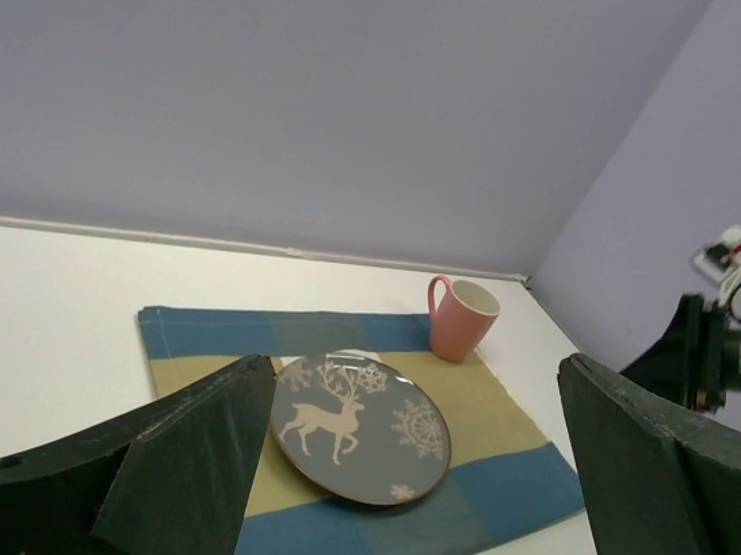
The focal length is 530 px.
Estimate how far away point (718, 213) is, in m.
0.864
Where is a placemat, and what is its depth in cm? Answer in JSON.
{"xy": [312, 546], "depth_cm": 46.1}
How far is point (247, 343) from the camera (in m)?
0.625
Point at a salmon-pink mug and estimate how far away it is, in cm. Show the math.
Location: (468, 309)
Edge pixels: (463, 280), (463, 359)
Span in pixels = 359 - 280 = 79 px
True span ≈ 11.5 cm
Distance from the camera = focal length * true span / span in pixels = 530 * 11.5 / 79 = 77.2 cm
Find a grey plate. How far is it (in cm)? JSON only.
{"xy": [354, 423], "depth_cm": 59.2}
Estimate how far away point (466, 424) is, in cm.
67.9
